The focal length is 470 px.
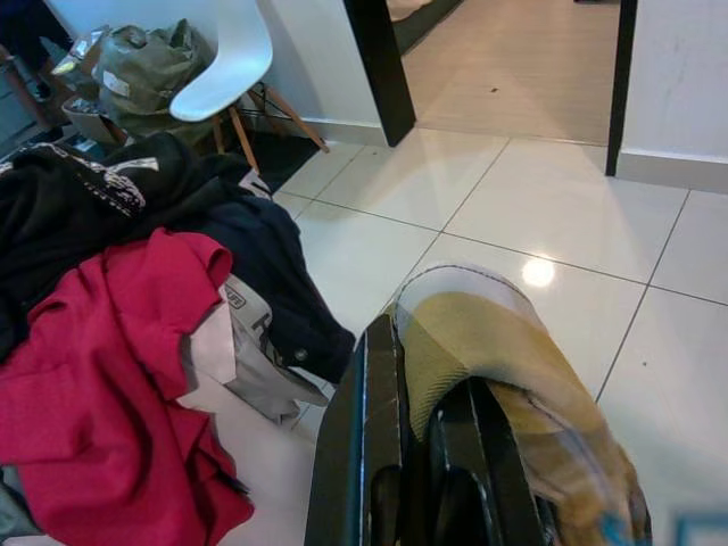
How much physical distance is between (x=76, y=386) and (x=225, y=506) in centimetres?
17.6

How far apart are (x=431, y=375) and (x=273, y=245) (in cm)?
37.6

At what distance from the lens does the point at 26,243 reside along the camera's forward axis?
386 millimetres

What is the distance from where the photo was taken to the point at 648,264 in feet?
3.467

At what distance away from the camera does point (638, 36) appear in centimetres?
100.9

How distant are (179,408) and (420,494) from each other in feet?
1.074

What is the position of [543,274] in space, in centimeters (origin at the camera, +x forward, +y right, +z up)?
(111.9, 43.3, -0.7)

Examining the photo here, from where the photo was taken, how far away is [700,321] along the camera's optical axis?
94.2 centimetres

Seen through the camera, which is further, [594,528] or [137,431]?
[137,431]

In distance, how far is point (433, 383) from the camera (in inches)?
2.77

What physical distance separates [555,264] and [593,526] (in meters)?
1.126

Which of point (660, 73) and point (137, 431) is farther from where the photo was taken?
point (660, 73)

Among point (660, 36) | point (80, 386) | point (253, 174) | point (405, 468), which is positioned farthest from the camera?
point (660, 36)

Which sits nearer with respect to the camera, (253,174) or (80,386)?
(80,386)

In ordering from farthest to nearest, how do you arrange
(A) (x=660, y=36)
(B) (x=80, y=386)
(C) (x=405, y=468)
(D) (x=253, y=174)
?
(A) (x=660, y=36) → (D) (x=253, y=174) → (B) (x=80, y=386) → (C) (x=405, y=468)

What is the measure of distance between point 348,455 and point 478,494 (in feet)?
0.061

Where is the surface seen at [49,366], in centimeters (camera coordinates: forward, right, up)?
(34.6, -23.9, -7.2)

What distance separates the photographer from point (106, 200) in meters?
0.394

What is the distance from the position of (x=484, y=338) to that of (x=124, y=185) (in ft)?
1.347

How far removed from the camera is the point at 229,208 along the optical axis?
44.8 cm

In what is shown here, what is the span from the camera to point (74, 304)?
0.353 metres

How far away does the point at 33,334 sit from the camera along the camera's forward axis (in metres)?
0.364

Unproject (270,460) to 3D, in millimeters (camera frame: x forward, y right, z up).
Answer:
(440, -92, -181)
